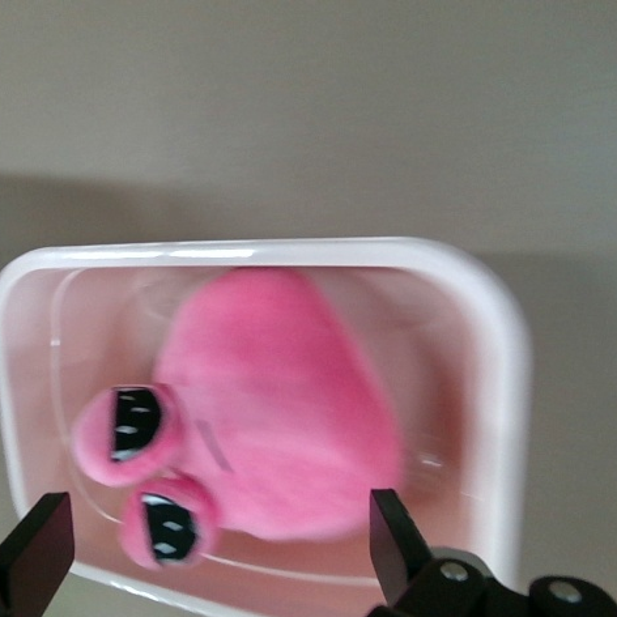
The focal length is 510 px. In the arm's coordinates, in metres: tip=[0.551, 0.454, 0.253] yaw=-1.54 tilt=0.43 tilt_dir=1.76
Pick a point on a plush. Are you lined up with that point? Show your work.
Plush: pixel (259, 432)
Where the gripper would land: (339, 374)
Offset right in the picture ≈ -0.043 m
Offset up in the picture ≈ -0.035 m
Picture right, in the arm's axes = (cos(yaw), sin(yaw)) = (cos(-1.54), sin(-1.54)) = (0.031, -1.000)
Picture up, in the arm's axes = (-sin(yaw), cos(yaw)) = (1.000, 0.031)
Move = offset right × picture right + offset up × picture up = -0.043 × (0.031, -1.000) + (-0.035) × (1.000, 0.031) = (-0.036, 0.042) m
Target = tip + move = (0.551, 0.454) + (-0.036, 0.042) = (0.515, 0.496) m
Length of the move = √((-0.036)² + 0.042²) = 0.055 m
Lined up (within 0.02 m)? 0.055 ≥ 0.02, so no
